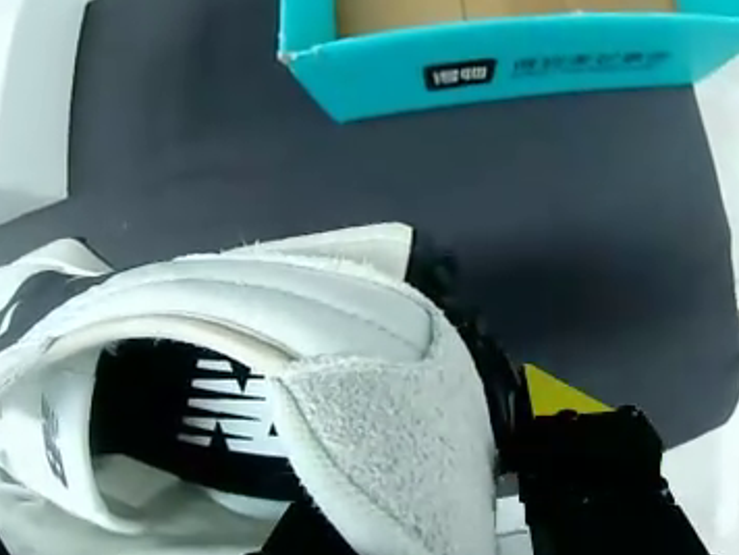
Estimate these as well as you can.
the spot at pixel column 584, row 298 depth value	38.7 cm
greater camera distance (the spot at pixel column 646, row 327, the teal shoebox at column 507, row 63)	the spot at pixel column 646, row 327
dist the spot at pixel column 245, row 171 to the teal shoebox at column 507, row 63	28.3 cm
